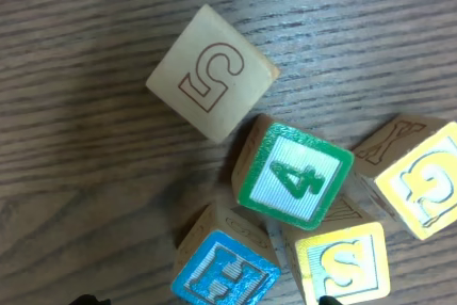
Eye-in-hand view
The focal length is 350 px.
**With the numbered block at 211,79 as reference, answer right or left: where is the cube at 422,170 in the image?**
right

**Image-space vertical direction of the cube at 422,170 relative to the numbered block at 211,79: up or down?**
down

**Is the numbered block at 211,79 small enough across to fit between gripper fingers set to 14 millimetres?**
no

